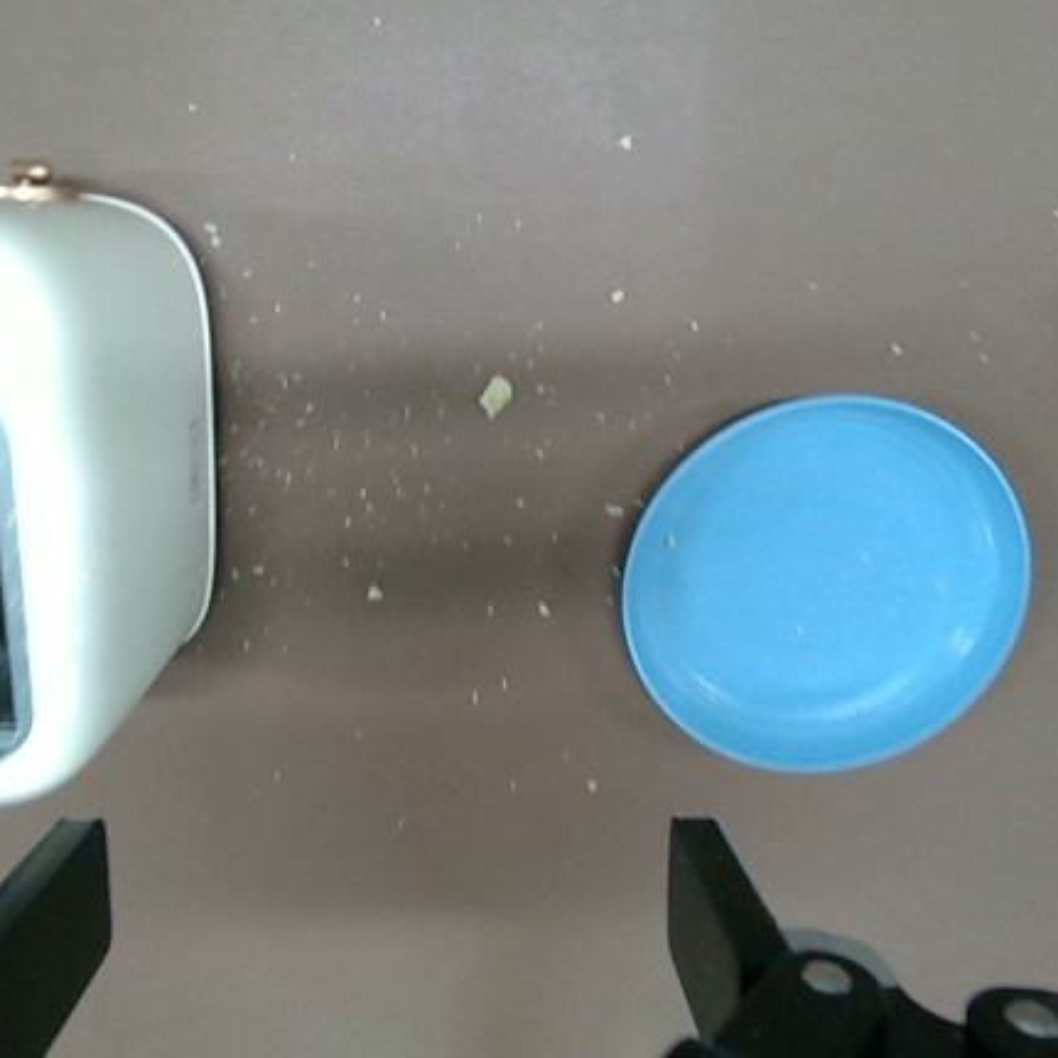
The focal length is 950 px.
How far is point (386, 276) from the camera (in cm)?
45.2
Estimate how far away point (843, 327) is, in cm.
45.2
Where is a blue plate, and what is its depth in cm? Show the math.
Location: (828, 573)
Edge pixels: (624, 583), (1029, 583)
Span in pixels = 1029 - 624 = 405 px
True span ≈ 19.8 cm
Distance from the camera = focal length * true span / span in pixels = 950 * 19.8 / 405 = 46.4 cm
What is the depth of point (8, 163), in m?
0.443
